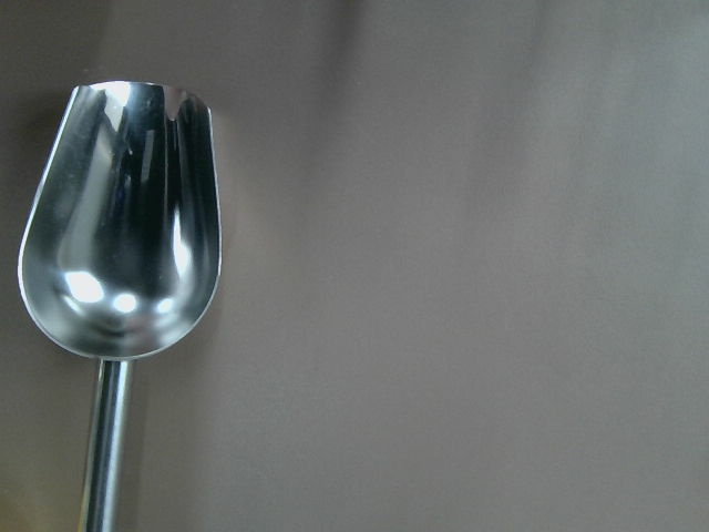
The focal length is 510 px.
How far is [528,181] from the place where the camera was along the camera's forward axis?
311 mm

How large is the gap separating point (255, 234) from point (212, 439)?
12.9 centimetres

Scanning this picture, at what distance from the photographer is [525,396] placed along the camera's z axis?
1.080 feet

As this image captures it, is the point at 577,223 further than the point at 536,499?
No

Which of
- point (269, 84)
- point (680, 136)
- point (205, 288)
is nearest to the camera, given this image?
point (205, 288)

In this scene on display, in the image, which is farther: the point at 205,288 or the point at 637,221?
the point at 637,221

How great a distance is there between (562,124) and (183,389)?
27.8 cm

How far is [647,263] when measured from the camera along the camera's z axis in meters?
0.326

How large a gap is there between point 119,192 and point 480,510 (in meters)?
0.295

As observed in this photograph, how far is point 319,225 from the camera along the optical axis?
11.91 inches

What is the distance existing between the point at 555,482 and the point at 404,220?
20.2cm

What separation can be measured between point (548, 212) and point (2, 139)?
0.316 m

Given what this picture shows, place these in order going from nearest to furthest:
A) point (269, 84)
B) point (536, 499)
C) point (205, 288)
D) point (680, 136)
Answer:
point (205, 288)
point (269, 84)
point (680, 136)
point (536, 499)

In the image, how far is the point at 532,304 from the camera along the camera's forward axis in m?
0.322

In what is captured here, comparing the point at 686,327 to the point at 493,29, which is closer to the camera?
the point at 493,29

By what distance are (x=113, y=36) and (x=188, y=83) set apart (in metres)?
0.046

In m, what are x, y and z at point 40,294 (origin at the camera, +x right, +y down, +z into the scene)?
(-0.157, 0.015, 0.254)

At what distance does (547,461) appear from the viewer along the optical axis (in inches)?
13.26

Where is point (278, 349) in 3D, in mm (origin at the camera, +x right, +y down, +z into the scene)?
(-47, 52, 310)

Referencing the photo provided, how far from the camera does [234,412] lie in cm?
31.2

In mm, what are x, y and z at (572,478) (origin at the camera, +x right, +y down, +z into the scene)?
(144, 142, 340)

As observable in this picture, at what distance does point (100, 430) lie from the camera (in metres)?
0.256

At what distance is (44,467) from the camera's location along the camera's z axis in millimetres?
305
